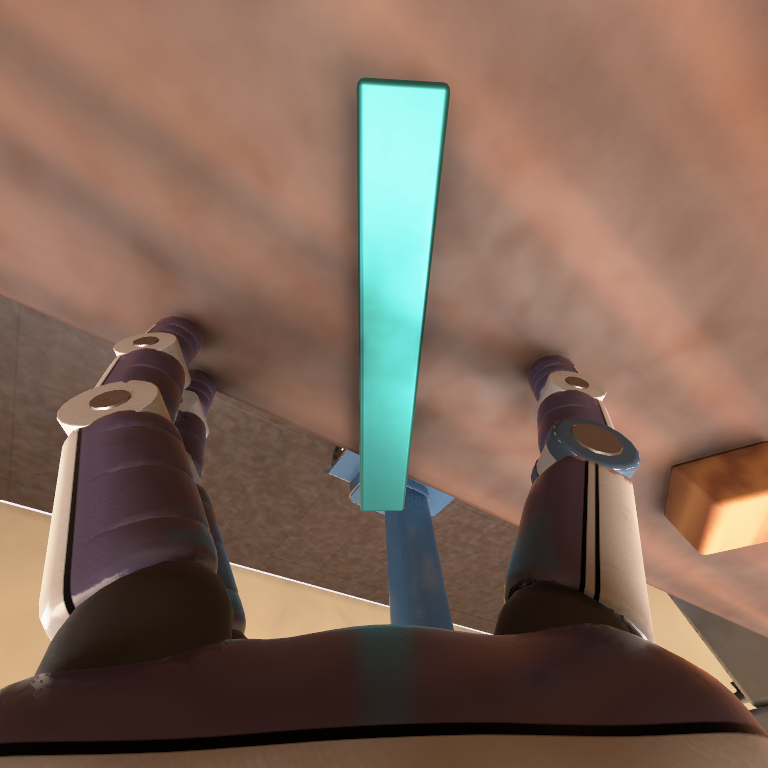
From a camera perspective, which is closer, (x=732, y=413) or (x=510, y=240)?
(x=510, y=240)

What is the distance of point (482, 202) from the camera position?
0.100 metres

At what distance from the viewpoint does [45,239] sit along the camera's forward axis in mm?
101

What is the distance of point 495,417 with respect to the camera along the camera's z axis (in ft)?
0.487

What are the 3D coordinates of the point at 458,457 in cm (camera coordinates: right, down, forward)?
(4.0, 4.0, 16.2)

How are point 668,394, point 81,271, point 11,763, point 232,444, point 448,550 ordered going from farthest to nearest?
point 448,550, point 232,444, point 668,394, point 81,271, point 11,763

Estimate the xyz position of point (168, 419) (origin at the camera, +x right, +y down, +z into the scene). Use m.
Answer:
(-0.053, 0.009, 0.073)

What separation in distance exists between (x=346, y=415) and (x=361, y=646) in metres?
0.114

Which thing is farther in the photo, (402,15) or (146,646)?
(402,15)

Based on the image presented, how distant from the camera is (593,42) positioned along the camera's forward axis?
81mm

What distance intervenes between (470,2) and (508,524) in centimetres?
198.8

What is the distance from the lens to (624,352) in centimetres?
13.2

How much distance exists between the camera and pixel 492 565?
6.354ft

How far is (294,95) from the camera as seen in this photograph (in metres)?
0.085

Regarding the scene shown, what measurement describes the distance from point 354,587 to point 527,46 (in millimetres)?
2446

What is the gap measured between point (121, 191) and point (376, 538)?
1.902 metres

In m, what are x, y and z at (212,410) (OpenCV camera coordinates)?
(-0.704, 0.109, 1.230)

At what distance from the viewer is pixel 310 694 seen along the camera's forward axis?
0.026 meters

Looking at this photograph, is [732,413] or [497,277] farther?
[732,413]

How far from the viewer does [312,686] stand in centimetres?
2.7

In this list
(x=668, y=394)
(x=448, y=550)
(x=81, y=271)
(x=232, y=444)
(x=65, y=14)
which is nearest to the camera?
(x=65, y=14)

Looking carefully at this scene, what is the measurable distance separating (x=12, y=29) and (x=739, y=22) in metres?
0.191

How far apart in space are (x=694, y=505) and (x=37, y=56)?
1.020 ft
